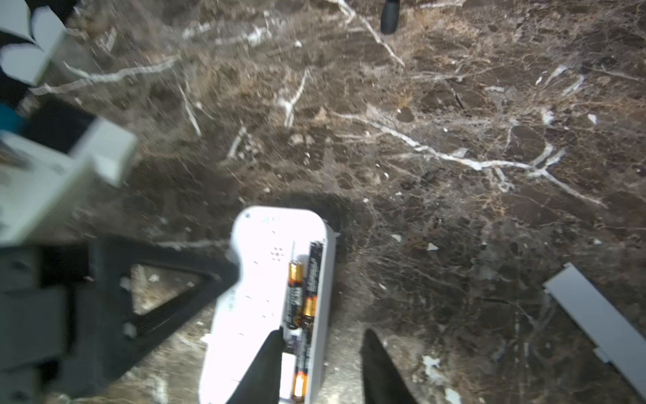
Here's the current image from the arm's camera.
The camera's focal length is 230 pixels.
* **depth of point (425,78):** 22.7 centimeters.
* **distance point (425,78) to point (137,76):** 38.6 centimeters.
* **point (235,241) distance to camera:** 17.5 centimeters.
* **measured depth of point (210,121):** 27.4 centimeters.
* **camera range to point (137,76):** 32.5 centimeters.
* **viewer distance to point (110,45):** 36.0 centimeters.
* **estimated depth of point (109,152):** 13.6 centimeters.
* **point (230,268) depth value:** 16.1 centimeters.
